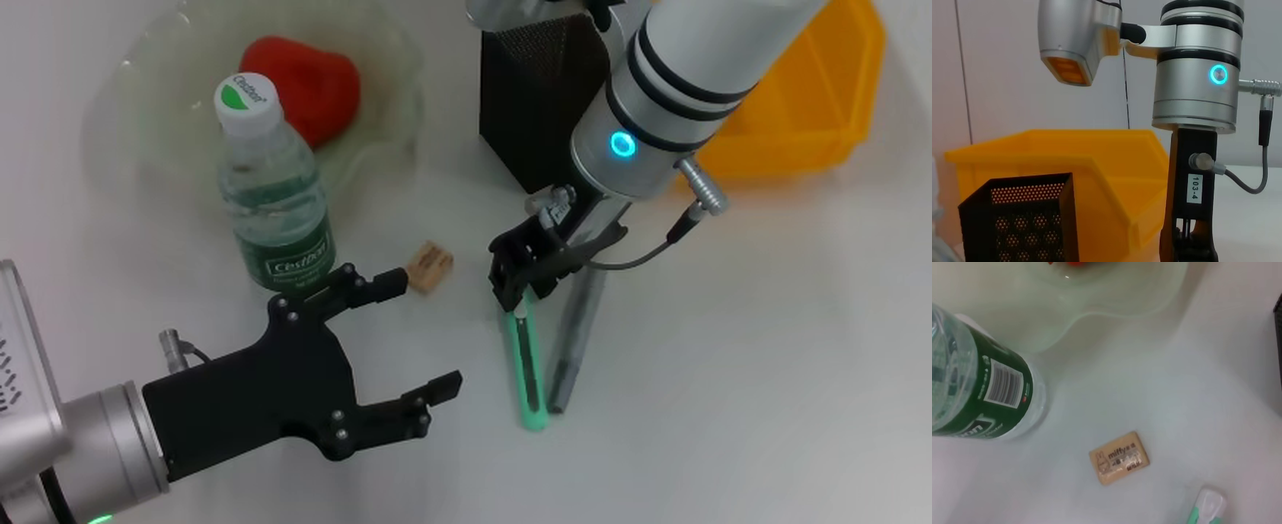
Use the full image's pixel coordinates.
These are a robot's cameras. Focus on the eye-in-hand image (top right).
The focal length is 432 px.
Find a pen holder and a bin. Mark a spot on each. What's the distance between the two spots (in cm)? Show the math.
Pen holder: at (1018, 228), depth ~ 31.2 cm
Bin: at (1096, 178), depth ~ 39.4 cm
Gap in the image plane ~ 4.9 cm
Depth gap = 39.4 - 31.2 = 8.2 cm
Total distance = sqrt(gap in the image plane**2 + depth gap**2) = sqrt(4.9**2 + 8.2**2) = 9.6 cm
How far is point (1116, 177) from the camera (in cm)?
53.0
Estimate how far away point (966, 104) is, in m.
0.53
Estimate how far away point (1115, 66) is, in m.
0.86
